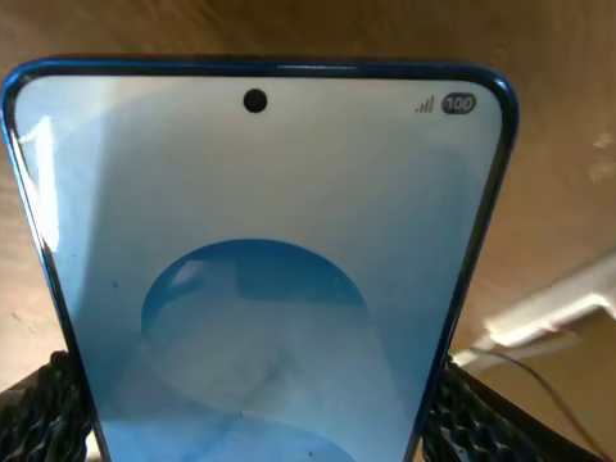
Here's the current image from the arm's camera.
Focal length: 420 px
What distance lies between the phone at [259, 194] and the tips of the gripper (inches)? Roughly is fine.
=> Roughly 2 inches.
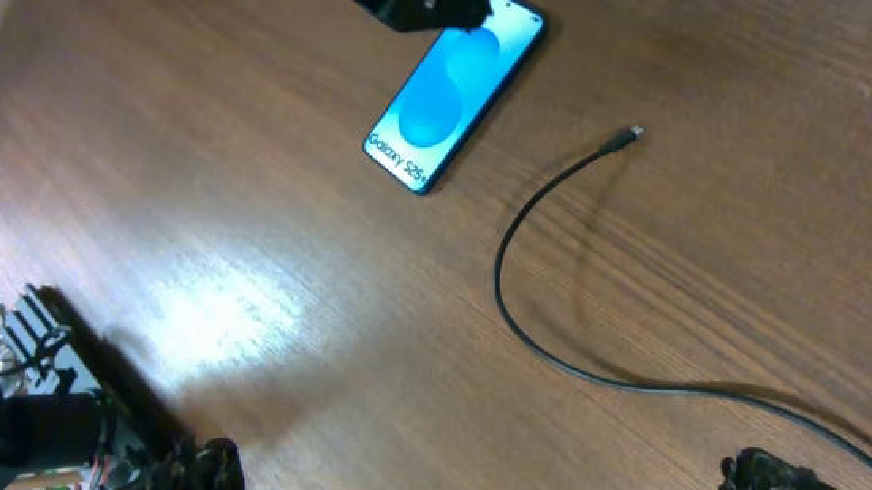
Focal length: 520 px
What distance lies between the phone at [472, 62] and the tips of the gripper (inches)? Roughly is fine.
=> Roughly 14 inches.
